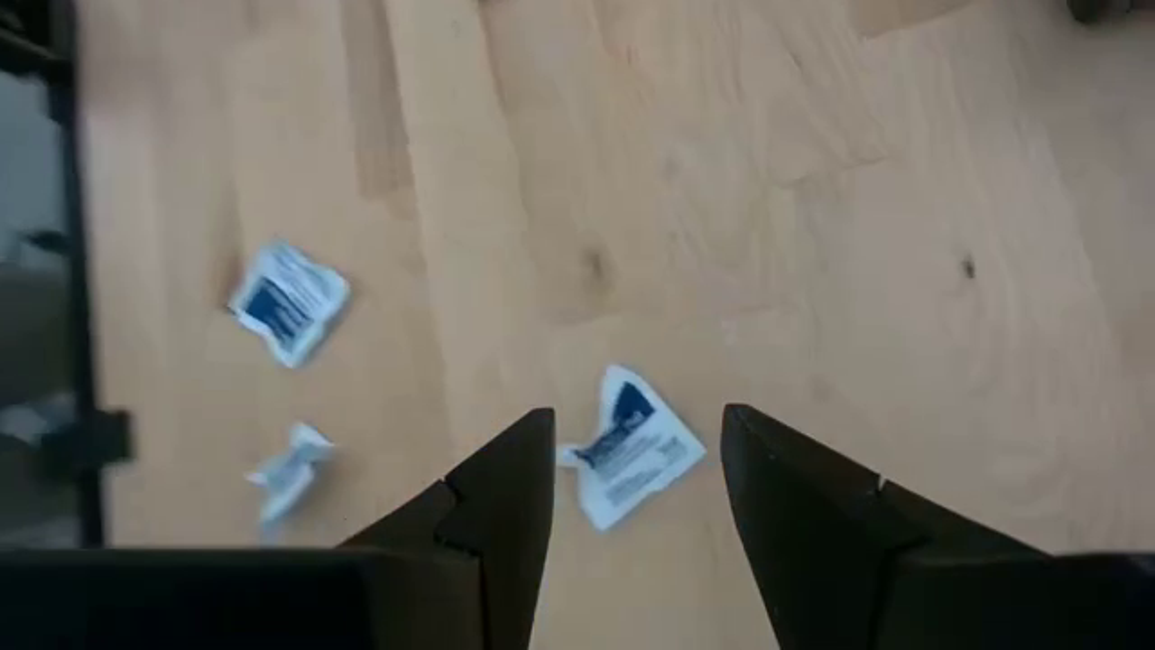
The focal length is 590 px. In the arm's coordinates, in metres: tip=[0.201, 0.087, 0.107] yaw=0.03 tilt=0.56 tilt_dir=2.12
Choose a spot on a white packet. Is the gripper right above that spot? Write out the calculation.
White packet: at (646, 450)
Going straight down, the gripper lands at: (698, 413)
Error right in the image ≈ -0.018 m
Error up in the image ≈ -0.013 m
Image right, in the arm's axes = (cos(yaw), sin(yaw)) = (cos(0.03), sin(0.03)) = (1.000, 0.030)
Image up, in the arm's axes = (-sin(yaw), cos(yaw)) = (-0.030, 1.000)
Move = error right · image right + error up · image up = -0.018 · (1.000, 0.030) + (-0.013) · (-0.030, 1.000) = (-0.018, -0.014) m
Goal = tip + move = (0.201, 0.087) + (-0.018, -0.014) = (0.183, 0.073) m
Length of the move = √((-0.018)² + (-0.014)²) = 0.023 m
Lined up (within 0.02 m)? 0.023 ≥ 0.02, so no
